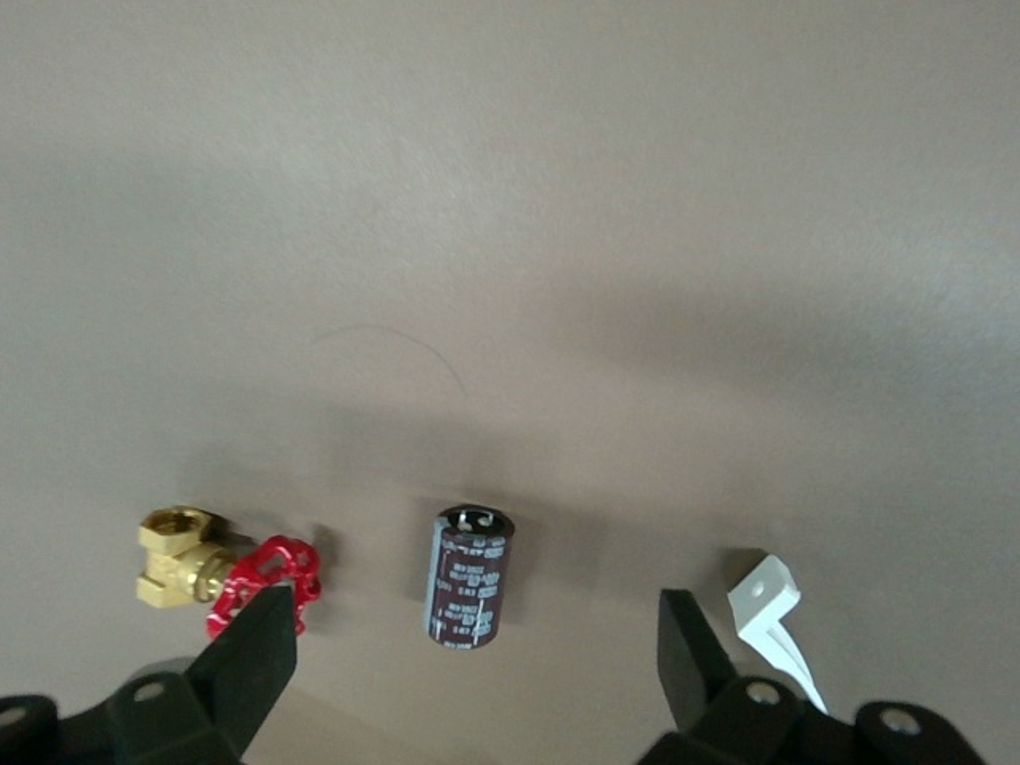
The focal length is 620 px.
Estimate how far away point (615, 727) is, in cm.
25.9
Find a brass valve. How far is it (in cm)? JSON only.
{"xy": [180, 558], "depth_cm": 24.5}
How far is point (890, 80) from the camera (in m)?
0.20
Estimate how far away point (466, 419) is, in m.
0.24
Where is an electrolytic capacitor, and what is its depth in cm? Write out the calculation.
Position in the image: (466, 579)
Edge pixels: (458, 650), (476, 506)
Size in pixels = √((476 − 458)² + (650 − 506)²) = 145 px
True size ≈ 5.3 cm
Depth = focal length × true size ÷ size in pixels = 620 × 5.3 ÷ 145 = 22.7 cm
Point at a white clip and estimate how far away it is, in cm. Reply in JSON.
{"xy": [765, 595], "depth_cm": 21.6}
